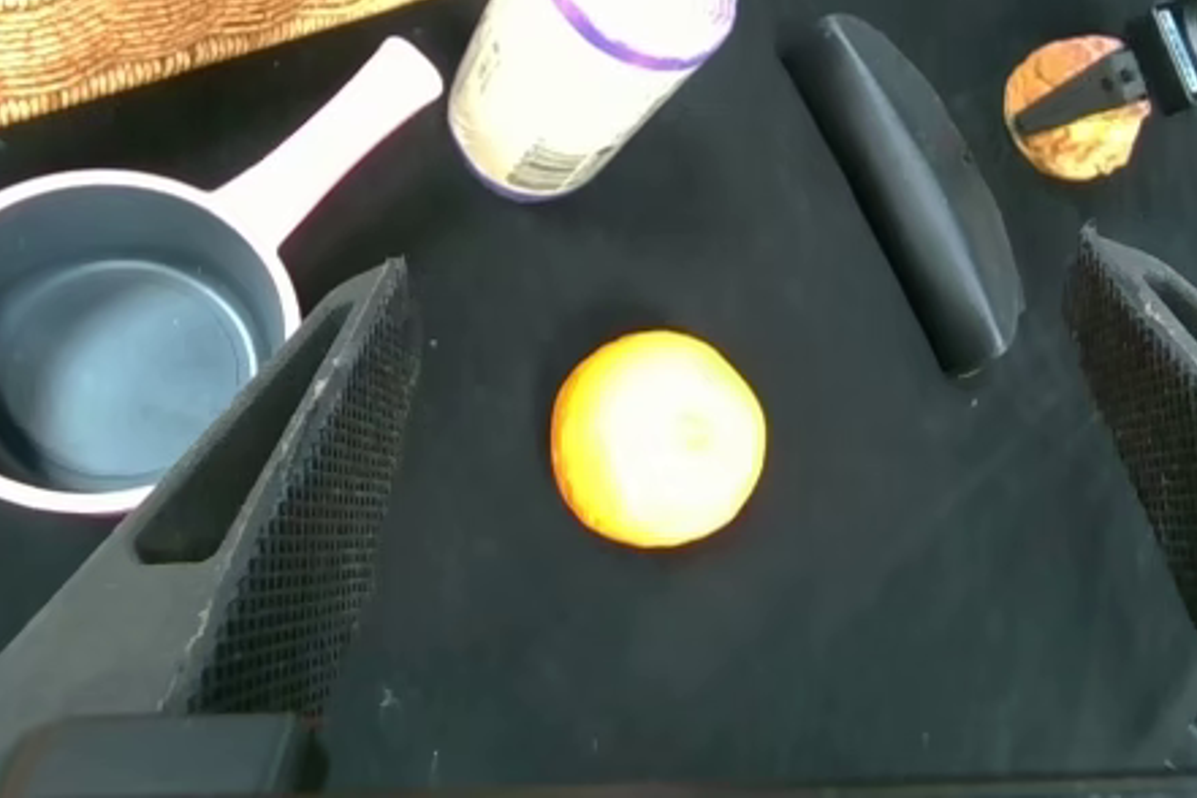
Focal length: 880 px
The width of the round orange is 7.4cm.
The round orange lies at roughly 28.5cm from the camera.
